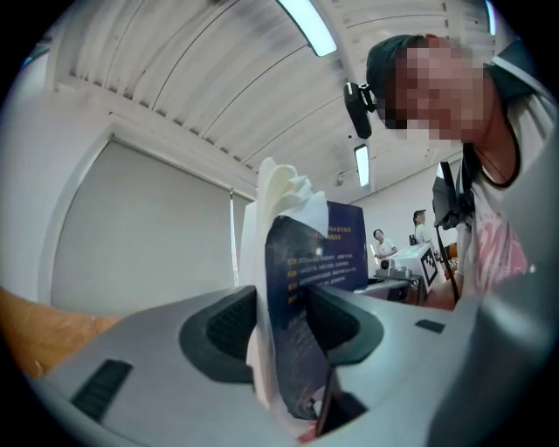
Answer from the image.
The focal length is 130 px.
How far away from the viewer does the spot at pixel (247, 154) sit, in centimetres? Close to 172.9 cm.
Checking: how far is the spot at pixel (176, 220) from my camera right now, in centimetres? Depth: 107.8 cm.
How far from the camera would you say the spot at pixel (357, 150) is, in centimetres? Close to 148.6 cm.
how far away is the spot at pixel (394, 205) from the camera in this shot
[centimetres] 272.2 cm or so.
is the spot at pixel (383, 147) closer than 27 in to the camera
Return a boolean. false
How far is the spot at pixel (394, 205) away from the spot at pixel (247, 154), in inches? Straight line: 139.9 in.
